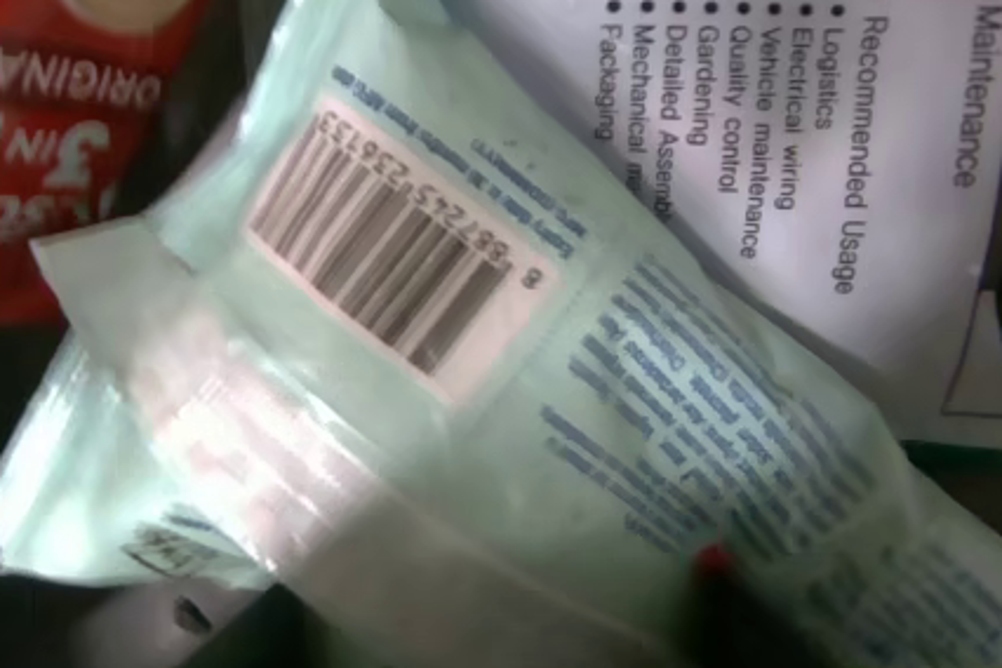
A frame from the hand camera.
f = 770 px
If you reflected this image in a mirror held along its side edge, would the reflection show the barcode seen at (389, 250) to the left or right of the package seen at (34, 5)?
Left

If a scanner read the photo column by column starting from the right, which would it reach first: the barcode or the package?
The barcode

